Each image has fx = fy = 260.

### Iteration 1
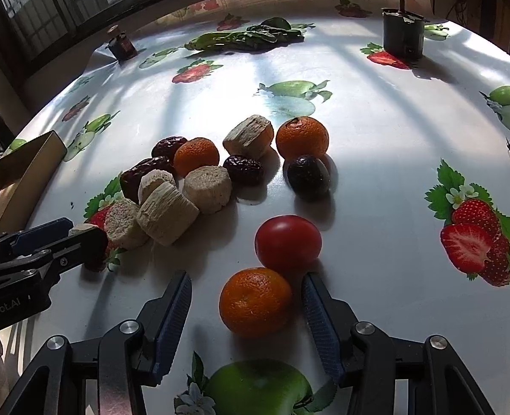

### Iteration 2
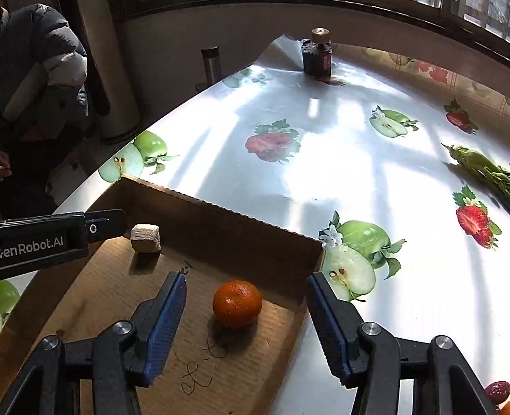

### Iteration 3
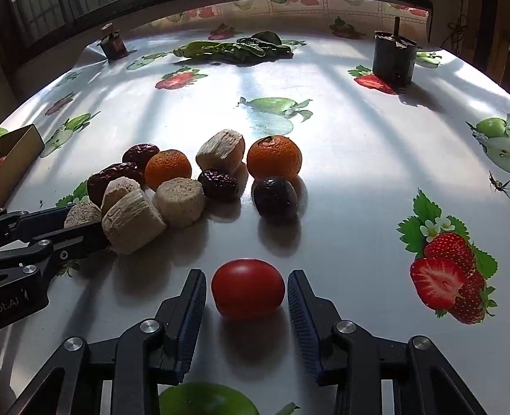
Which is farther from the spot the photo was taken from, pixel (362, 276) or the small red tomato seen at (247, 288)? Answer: pixel (362, 276)
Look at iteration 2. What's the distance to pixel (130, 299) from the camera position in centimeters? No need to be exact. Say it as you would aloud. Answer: nineteen centimetres
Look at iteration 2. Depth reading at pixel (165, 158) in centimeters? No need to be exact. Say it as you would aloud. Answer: thirty centimetres
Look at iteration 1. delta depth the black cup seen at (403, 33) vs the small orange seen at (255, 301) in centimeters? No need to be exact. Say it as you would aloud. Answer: thirteen centimetres
